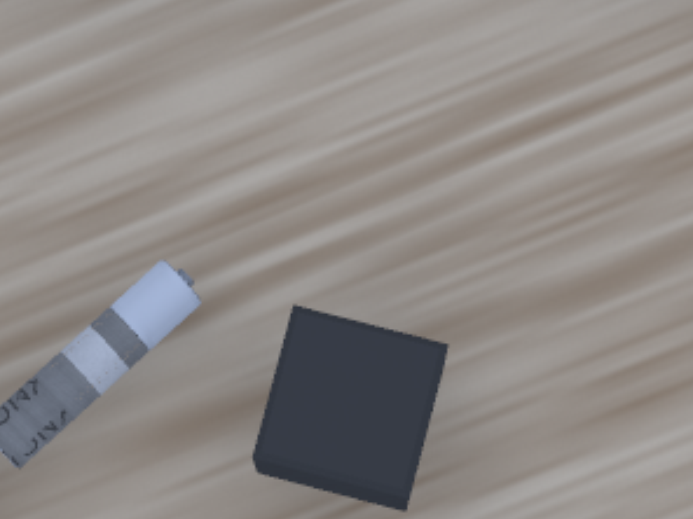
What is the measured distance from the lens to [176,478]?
52.2cm

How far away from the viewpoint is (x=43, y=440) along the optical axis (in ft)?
1.692

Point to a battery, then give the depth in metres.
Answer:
(92,363), 0.515 metres

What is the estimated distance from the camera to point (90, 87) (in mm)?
534

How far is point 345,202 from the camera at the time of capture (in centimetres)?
53.0
